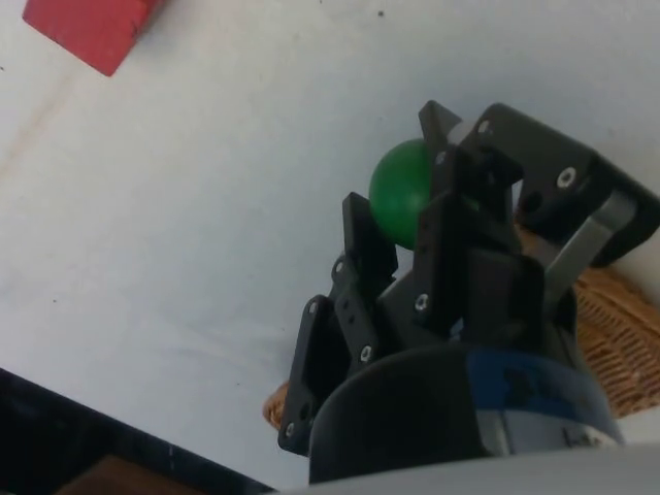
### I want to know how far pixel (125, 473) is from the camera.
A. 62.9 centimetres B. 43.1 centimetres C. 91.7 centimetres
C. 91.7 centimetres

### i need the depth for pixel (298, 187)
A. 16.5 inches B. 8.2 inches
A. 16.5 inches

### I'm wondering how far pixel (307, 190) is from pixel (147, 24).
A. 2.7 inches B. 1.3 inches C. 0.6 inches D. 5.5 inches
D. 5.5 inches

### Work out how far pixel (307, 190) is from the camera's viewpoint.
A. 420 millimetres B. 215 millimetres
A. 420 millimetres

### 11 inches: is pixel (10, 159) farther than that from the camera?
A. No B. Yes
B. Yes

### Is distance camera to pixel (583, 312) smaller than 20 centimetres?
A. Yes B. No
B. No

